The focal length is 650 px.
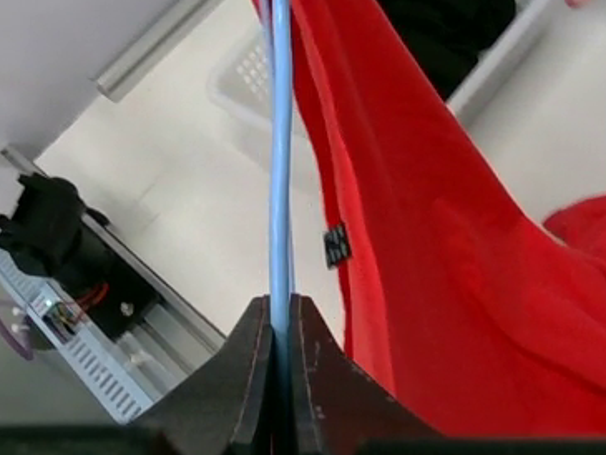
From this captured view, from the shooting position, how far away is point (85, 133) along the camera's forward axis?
34.54 inches

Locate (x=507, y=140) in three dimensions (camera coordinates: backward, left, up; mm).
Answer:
(-645, -201, 86)

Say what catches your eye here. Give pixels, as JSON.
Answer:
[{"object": "hanger", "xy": [281, 125]}]

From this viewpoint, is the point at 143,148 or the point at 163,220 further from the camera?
the point at 143,148

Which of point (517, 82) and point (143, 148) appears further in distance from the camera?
point (143, 148)

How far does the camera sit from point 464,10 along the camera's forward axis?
23.40 inches

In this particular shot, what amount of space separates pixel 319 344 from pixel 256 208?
601 millimetres

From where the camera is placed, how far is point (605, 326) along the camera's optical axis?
0.44 metres

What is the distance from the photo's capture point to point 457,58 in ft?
1.99

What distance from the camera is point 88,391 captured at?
652mm

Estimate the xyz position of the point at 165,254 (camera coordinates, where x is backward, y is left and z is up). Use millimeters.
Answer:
(-714, 153, -30)

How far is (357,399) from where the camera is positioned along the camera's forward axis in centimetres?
8.6

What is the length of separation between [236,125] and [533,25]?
348 mm

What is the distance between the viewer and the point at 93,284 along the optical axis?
27.17 inches

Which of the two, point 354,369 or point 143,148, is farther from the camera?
point 143,148

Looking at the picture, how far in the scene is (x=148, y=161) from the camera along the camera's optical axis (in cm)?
80.3

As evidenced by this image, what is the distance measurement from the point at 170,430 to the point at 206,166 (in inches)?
27.83

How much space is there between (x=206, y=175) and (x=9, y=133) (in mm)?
340
